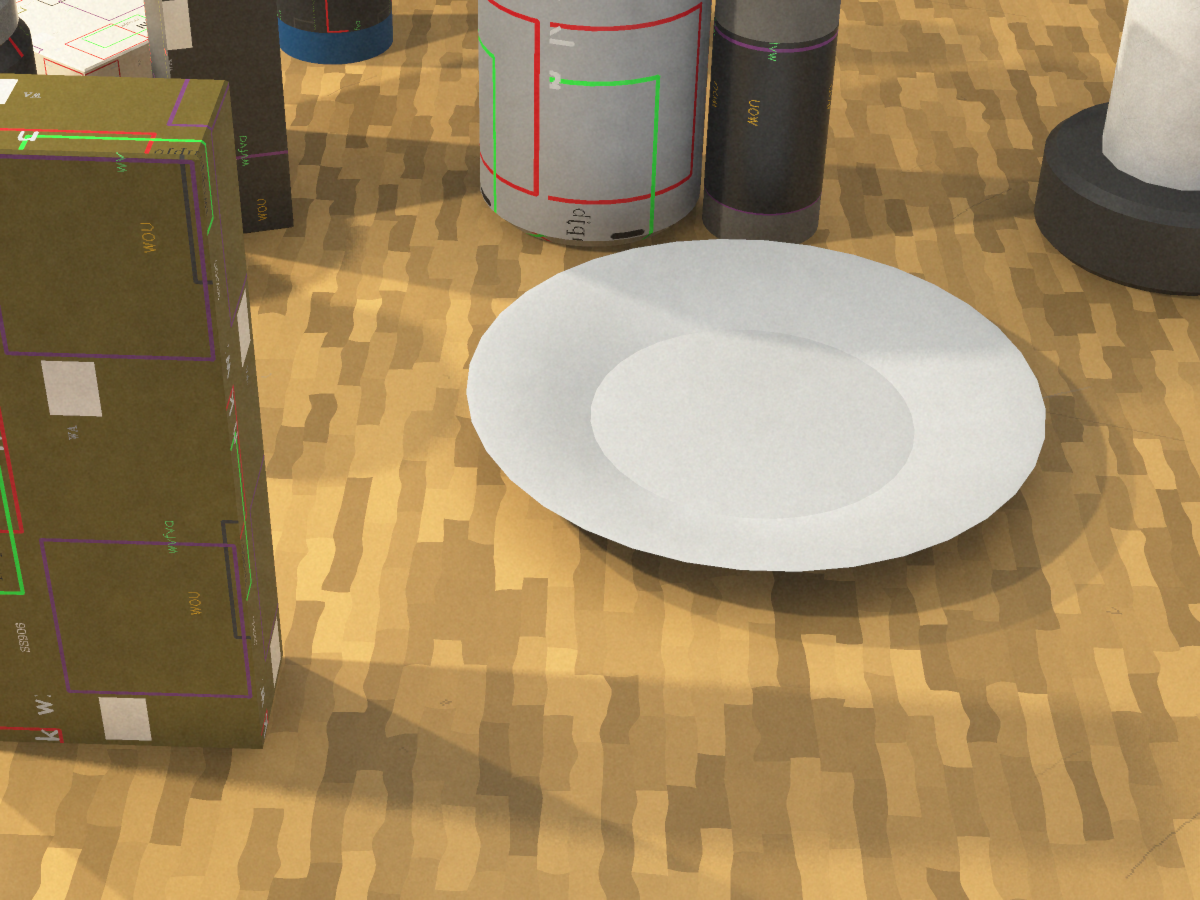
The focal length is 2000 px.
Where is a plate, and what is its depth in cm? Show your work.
Location: (756, 405)
Opposite edges: (467, 395), (1044, 414)
Apparent size = √((1044 - 467)² + (414 - 395)²) = 577 px
Physical size ≈ 18.8 cm
Distance = focal length · physical size / apparent size = 2000 · 18.8 / 577 = 65.2 cm
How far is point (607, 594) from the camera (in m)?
0.602
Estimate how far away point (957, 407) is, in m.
0.667
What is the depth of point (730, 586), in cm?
60.6
